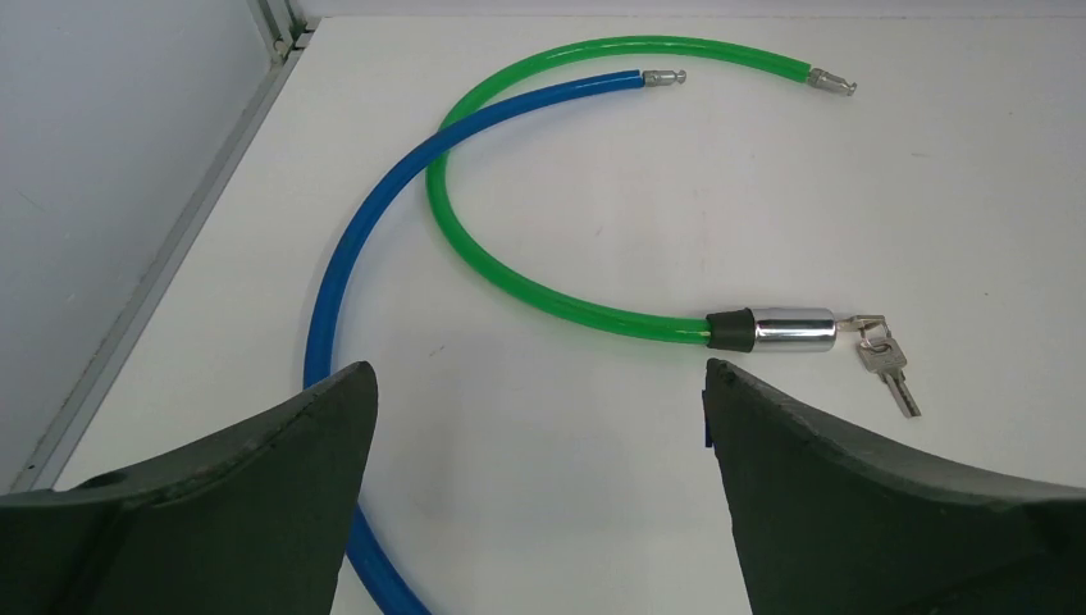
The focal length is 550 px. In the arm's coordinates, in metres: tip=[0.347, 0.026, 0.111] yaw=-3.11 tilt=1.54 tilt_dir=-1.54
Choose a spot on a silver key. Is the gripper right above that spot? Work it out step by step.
Silver key: pixel (880, 351)
Spot straight below the gripper: (550, 499)
Offset right in the image ≈ 0.160 m
Offset up in the image ≈ 0.068 m
Image right, in the arm's axes = (cos(yaw), sin(yaw)) = (cos(-3.11), sin(-3.11)) = (-1.000, -0.032)
Image up, in the arm's axes = (-sin(yaw), cos(yaw)) = (0.032, -1.000)
Move = offset right * image right + offset up * image up = 0.160 * (-1.000, -0.032) + 0.068 * (0.032, -1.000) = (-0.158, -0.073) m
Target = tip + move = (0.347, 0.026) + (-0.158, -0.073) = (0.189, -0.047) m
Distance to move = sqrt((-0.158)^2 + (-0.073)^2) = 0.174 m
Lined up (within 0.02 m)? 0.174 >= 0.02, so no
